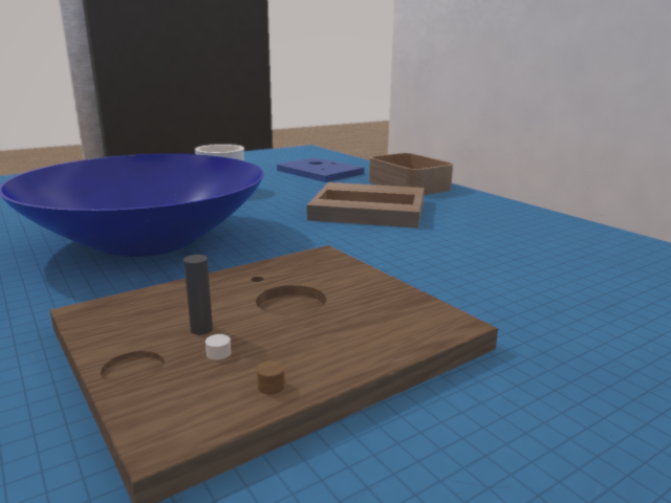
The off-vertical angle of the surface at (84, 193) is 49°.
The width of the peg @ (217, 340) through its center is 11 millimetres.
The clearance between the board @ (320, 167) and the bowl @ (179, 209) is 157 millimetres.
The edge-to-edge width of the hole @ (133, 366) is 26 millimetres.
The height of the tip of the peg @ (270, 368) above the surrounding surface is 9 millimetres.
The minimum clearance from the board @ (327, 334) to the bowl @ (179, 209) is 41 millimetres.
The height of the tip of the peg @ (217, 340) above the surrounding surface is 7 millimetres.
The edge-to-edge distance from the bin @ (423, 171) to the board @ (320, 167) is 28 millimetres.
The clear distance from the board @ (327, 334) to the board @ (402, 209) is 90 millimetres.
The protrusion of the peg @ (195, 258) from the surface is 37 millimetres.
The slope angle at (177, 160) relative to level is 59°.
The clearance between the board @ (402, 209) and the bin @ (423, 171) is 20 millimetres.
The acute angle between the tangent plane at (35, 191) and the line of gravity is 41°.
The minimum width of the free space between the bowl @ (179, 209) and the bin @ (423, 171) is 174 millimetres.
